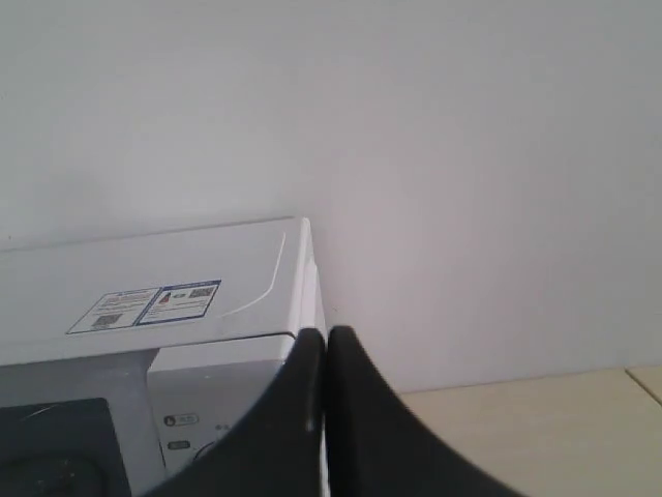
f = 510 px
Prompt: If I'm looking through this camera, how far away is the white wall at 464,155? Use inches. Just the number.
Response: 21.3

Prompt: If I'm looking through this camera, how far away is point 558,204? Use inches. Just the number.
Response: 22.1

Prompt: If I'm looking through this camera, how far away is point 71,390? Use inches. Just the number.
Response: 12.0

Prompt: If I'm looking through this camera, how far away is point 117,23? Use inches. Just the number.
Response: 19.5

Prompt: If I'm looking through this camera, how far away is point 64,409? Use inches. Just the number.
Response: 12.1

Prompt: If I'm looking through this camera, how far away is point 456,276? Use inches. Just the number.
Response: 23.2

